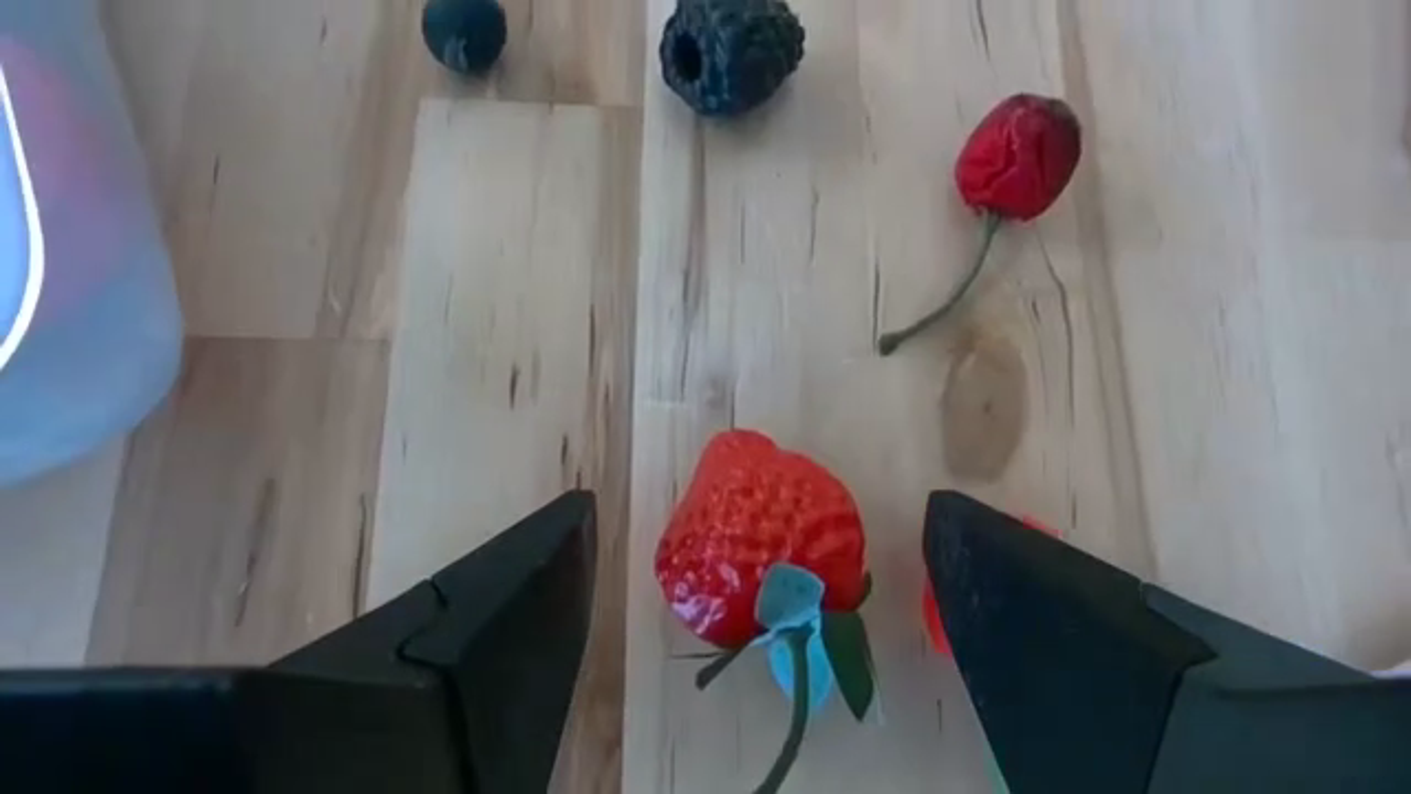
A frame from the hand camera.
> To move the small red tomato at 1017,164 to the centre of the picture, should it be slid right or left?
left
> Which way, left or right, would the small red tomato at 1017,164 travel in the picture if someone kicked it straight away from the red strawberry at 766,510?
right
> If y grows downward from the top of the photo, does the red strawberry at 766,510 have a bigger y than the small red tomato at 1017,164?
yes
